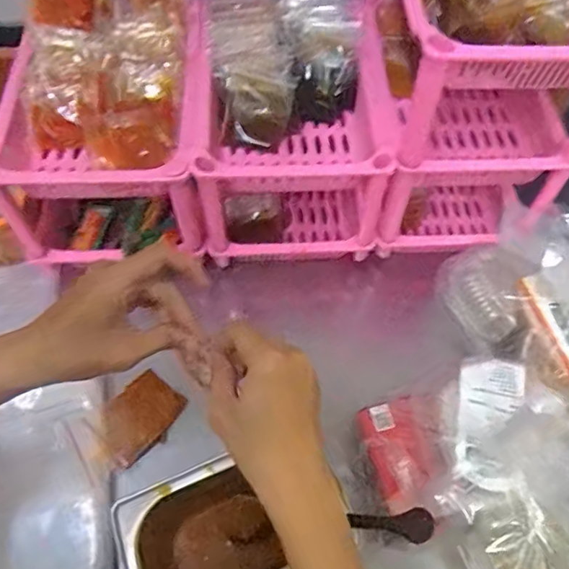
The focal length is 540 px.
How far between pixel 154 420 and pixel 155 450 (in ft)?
0.098

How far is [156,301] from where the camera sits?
15.54 inches

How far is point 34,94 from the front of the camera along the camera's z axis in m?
0.590

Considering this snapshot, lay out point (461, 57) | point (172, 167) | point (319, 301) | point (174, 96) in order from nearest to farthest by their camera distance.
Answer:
point (461, 57) < point (172, 167) < point (174, 96) < point (319, 301)

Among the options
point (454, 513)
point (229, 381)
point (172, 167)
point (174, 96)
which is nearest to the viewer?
point (229, 381)

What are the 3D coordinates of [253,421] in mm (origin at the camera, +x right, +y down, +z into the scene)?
(-18, 83, 340)

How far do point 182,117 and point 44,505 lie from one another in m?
0.401

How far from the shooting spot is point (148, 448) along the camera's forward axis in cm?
57.8

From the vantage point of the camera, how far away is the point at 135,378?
2.025 ft

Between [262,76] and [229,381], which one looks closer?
[229,381]

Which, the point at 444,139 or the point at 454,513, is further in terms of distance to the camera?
the point at 444,139

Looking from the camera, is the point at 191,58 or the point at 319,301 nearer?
the point at 191,58

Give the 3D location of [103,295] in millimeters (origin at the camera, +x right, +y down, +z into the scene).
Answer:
(-118, 6, 368)

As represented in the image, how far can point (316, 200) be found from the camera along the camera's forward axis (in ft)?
2.420

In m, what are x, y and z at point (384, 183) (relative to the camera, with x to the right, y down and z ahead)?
(0.105, -0.106, 0.557)

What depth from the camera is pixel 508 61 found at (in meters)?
0.427

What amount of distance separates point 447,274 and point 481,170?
0.136 m

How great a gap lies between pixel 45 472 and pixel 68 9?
1.762 feet

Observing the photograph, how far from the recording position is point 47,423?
0.585m

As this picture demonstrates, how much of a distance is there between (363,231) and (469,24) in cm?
24.5

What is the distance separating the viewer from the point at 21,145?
57.7 cm

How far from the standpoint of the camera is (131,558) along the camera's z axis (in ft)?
1.530

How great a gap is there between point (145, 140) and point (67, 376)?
0.998 feet
